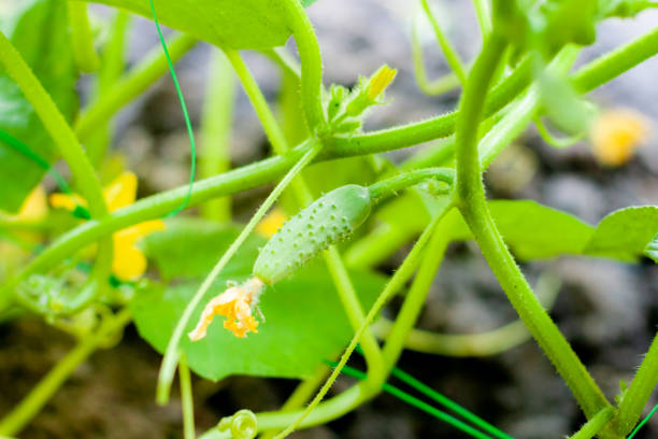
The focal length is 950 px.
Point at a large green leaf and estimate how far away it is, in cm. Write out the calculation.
Position in the image: (282, 308)
Edge pixels: (138, 295), (351, 334)
Size in the image = √((351 − 138)² + (334 − 295)²) = 217 px
Physical size ≈ 8.1 cm
Distance = focal length × physical size / size in the image = 950 × 8.1 / 217 = 35.5 cm
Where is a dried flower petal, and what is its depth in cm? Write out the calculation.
Position in the image: (232, 310)
Edge pixels: (190, 339), (262, 285)
Size in the image = √((262 − 190)² + (339 − 285)²) = 90 px
Physical size ≈ 2.5 cm
Distance = focal length × physical size / size in the image = 950 × 2.5 / 90 = 26.4 cm
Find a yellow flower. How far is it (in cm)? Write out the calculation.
Position in the image: (122, 238)
Edge pixels: (103, 189), (145, 270)
Size in the image = √((145 − 103)² + (270 − 189)²) = 91 px
Physical size ≈ 4.0 cm
Distance = focal length × physical size / size in the image = 950 × 4.0 / 91 = 41.8 cm
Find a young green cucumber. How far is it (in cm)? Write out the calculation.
Position in the image: (313, 231)
Edge pixels: (254, 274), (369, 189)
Size in the image = √((369 − 254)² + (274 − 189)²) = 143 px
Physical size ≈ 3.9 cm
Distance = focal length × physical size / size in the image = 950 × 3.9 / 143 = 25.9 cm
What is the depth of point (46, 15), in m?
0.400
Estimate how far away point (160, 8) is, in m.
0.306
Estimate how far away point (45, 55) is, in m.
0.403
